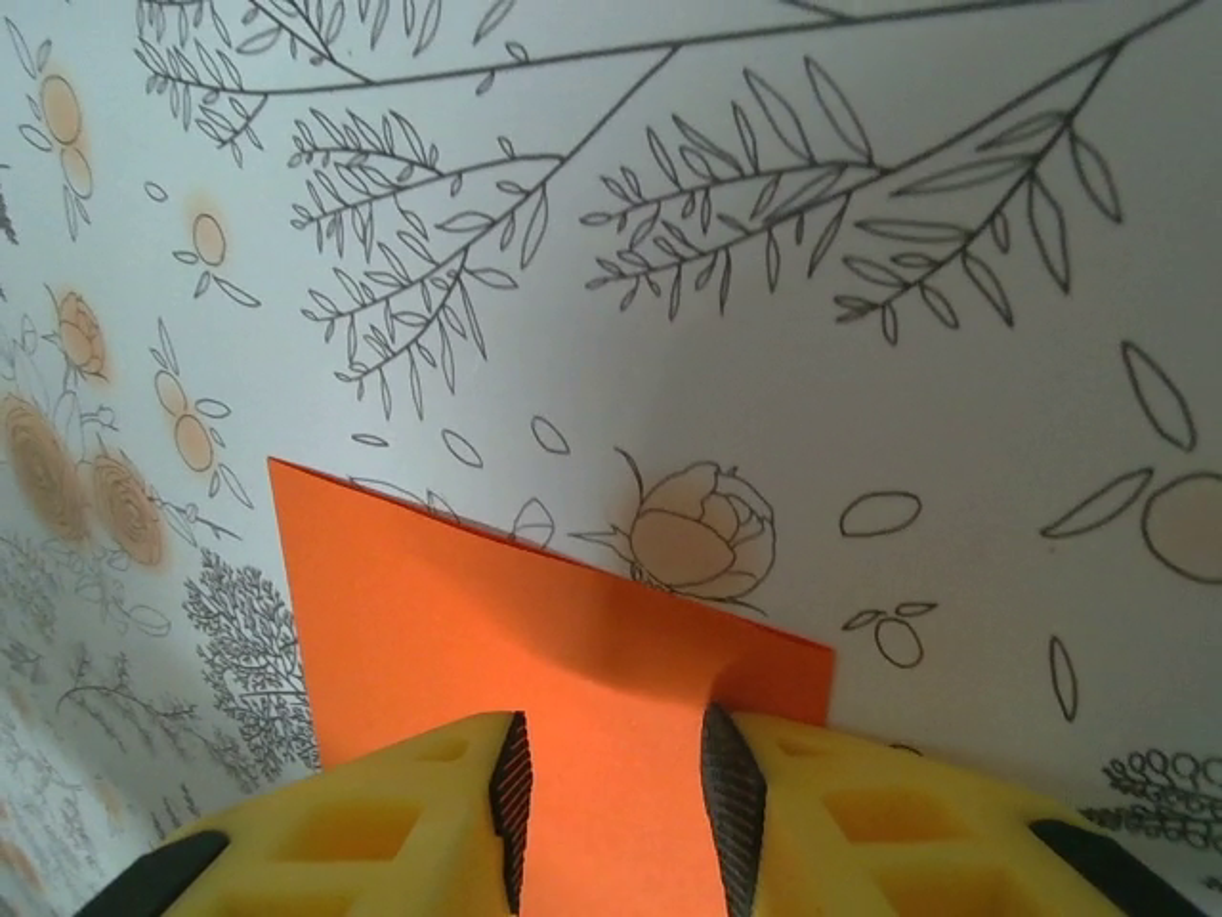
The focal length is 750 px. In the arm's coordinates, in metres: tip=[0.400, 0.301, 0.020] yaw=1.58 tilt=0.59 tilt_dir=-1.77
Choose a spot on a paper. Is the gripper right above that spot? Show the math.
Paper: pixel (440, 631)
Going straight down, the gripper lands at: (649, 716)
Error right in the image ~ -0.037 m
Error up in the image ~ 0.001 m
Image right, in the arm's axes = (cos(yaw), sin(yaw)) = (cos(1.58), sin(1.58)) = (-0.009, 1.000)
Image up, in the arm's axes = (-sin(yaw), cos(yaw)) = (-1.000, -0.009)
Move = error right * image right + error up * image up = -0.037 * (-0.009, 1.000) + 0.001 * (-1.000, -0.009) = (-0.001, -0.037) m
Target = tip + move = (0.400, 0.301) + (-0.001, -0.037) = (0.399, 0.264) m
Distance to move = sqrt((-0.001)**2 + (-0.037)**2) = 0.037 m
Lined up (within 0.02 m)? 0.037 >= 0.02, so no
